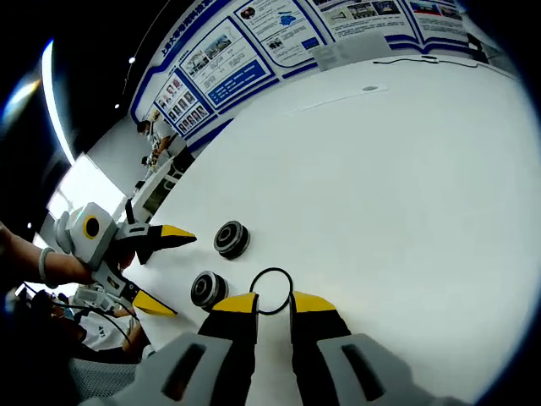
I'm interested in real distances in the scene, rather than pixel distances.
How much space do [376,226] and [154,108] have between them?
402.5 centimetres

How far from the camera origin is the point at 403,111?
0.199 meters

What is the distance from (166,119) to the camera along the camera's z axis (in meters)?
2.777

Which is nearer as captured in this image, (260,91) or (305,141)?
(305,141)

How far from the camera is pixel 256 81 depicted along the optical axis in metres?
1.867

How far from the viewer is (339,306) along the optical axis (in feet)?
0.352

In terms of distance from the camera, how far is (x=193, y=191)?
0.426 m

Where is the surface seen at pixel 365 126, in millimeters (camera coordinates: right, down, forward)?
(139, -125, 225)

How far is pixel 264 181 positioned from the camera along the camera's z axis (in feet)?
0.877

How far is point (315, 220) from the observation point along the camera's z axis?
0.171 m

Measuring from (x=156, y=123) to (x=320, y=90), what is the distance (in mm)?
2098

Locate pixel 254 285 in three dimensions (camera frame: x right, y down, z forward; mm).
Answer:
(-18, 71, 157)

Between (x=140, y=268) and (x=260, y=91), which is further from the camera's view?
(x=260, y=91)

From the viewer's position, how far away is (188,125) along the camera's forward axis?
2.798 metres

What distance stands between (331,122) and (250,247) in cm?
25.5

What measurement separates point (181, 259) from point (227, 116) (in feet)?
8.998

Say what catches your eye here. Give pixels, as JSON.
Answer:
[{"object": "loose black rubber ring", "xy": [270, 292]}]

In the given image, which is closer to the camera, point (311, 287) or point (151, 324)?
point (311, 287)
